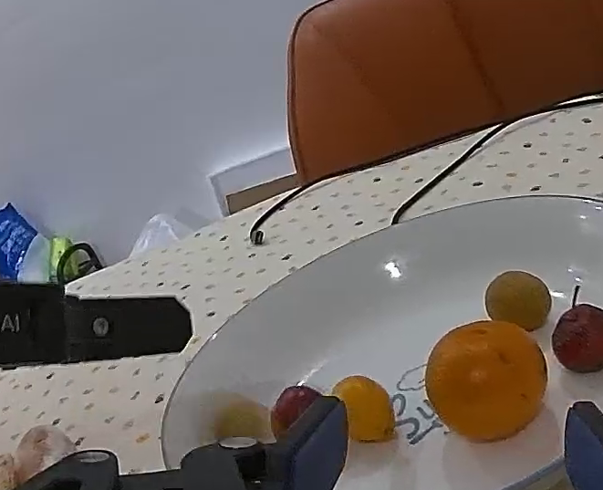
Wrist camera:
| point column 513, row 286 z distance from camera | 0.266 m |
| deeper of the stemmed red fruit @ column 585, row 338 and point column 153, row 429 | point column 153, row 429 |
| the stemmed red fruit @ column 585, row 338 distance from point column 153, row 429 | 0.222 m |
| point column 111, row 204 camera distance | 2.010 m |
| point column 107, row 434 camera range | 0.358 m |
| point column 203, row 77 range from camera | 1.812 m |
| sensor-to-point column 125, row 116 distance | 1.897 m |
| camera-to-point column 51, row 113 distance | 1.936 m |
